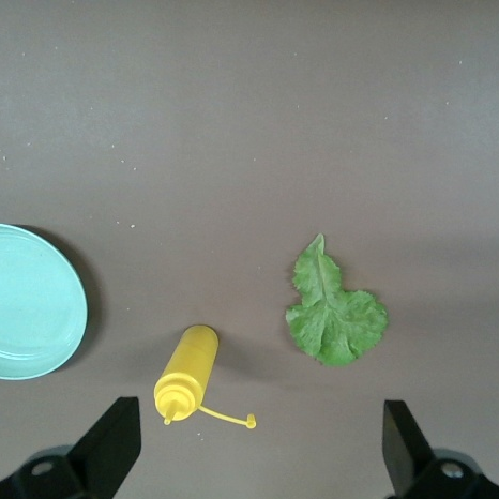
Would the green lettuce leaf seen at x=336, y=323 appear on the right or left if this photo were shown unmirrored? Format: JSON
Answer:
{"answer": "right"}
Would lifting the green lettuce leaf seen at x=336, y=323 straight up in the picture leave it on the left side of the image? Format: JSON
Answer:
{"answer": "no"}
